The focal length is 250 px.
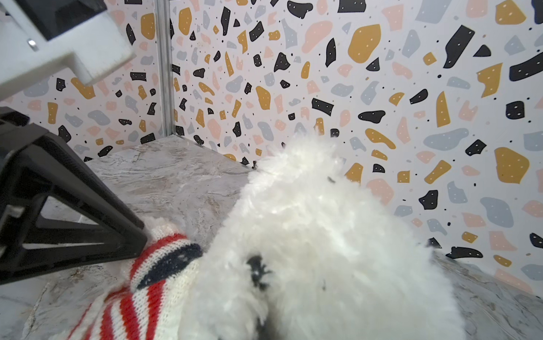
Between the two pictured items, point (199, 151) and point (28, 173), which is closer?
point (28, 173)

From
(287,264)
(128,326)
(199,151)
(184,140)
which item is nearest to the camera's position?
(287,264)

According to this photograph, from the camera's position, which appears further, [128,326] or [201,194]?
[201,194]

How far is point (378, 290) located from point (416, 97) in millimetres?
505

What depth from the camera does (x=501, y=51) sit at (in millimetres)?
439

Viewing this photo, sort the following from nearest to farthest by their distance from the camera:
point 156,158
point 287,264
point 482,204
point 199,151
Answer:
point 287,264 < point 482,204 < point 156,158 < point 199,151

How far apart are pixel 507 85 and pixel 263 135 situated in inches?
18.56

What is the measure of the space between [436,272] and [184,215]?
458mm

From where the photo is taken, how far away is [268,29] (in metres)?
0.603

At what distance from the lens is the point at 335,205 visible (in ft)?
0.336

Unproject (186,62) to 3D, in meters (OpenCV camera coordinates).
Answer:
(-0.268, -0.311, 0.753)

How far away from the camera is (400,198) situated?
0.570 m

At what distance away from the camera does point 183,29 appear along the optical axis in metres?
0.724

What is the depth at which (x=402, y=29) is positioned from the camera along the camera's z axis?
48.8 cm

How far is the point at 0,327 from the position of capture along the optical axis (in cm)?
25.8

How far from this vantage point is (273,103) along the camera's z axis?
654 mm

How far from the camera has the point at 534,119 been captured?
441mm

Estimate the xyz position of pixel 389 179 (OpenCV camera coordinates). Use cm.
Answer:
(25.3, 2.1, 57.0)

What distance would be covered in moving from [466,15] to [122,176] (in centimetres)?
73.0

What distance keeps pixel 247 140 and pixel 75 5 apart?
62.4cm

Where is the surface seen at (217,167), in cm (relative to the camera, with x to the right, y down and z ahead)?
(-15.4, -0.4, 67.6)

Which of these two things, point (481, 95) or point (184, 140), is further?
point (184, 140)

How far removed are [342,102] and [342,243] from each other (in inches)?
20.49
